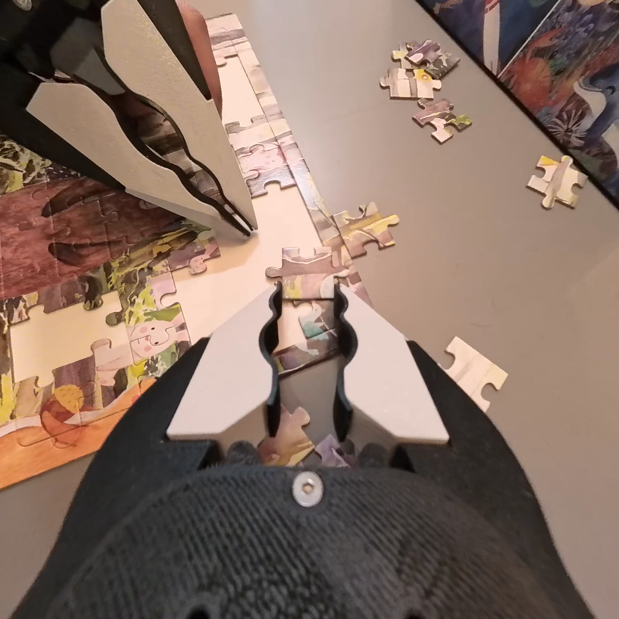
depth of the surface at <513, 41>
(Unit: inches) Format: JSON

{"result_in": 7.6}

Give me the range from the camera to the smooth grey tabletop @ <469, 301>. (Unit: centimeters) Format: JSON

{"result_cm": 15.9}

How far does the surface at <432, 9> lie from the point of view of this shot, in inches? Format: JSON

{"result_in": 9.0}

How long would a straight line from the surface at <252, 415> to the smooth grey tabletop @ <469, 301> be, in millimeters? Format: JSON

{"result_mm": 148}

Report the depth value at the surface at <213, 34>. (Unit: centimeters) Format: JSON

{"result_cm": 21.9}

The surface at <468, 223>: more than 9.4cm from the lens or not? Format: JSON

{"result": true}

